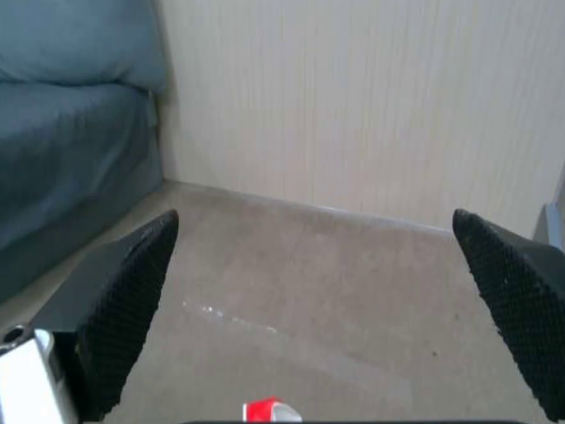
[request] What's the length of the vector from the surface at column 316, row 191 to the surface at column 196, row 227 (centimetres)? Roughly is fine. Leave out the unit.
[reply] 39
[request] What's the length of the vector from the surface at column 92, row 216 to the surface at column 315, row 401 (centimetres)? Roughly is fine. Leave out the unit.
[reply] 76
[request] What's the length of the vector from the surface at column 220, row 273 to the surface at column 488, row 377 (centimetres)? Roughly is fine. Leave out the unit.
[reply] 61
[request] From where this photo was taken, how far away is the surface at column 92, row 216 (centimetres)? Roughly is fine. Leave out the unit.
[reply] 92
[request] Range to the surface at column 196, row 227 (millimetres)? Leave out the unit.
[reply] 972
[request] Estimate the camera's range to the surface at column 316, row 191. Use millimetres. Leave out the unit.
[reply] 1024
